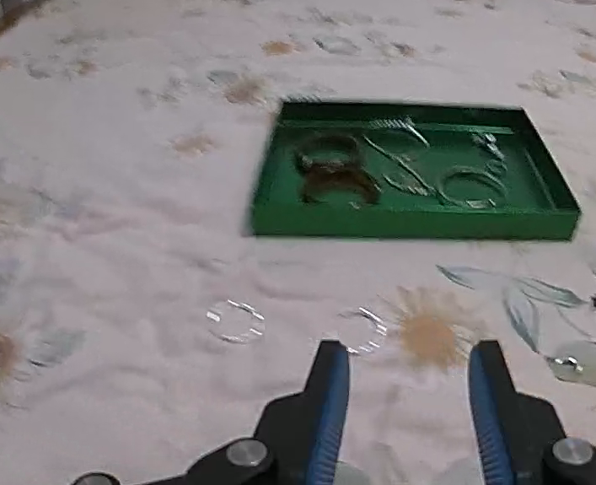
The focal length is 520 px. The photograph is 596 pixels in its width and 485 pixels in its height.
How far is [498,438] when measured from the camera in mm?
85

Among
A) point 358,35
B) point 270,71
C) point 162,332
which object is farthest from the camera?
point 358,35

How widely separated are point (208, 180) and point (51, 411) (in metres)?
0.289

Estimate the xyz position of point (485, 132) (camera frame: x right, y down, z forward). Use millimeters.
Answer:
(226, -135, 592)

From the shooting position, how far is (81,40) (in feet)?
3.184

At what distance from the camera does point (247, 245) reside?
459 millimetres

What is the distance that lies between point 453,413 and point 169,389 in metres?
0.196

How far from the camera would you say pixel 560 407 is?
1.010ft

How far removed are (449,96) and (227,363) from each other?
1.614 ft

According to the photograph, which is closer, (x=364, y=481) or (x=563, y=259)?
(x=364, y=481)

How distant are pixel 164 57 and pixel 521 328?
0.738 m

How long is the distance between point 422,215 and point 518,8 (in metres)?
0.907

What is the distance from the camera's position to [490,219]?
43.0 centimetres

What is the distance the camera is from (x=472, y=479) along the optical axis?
0.919 ft

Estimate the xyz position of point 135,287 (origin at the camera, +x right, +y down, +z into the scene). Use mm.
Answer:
(-140, 38, 428)

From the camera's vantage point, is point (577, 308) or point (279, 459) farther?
point (577, 308)

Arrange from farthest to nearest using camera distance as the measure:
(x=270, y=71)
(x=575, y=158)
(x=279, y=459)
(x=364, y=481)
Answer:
(x=270, y=71) > (x=575, y=158) > (x=364, y=481) > (x=279, y=459)

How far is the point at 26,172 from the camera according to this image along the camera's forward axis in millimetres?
582

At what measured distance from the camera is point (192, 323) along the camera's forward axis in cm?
39.6

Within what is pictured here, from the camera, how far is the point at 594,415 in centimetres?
29.8

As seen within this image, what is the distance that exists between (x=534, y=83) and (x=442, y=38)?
0.750ft

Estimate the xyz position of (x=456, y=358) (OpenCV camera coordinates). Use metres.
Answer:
(0.110, 0.084, 0.349)

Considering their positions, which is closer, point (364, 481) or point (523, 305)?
point (364, 481)
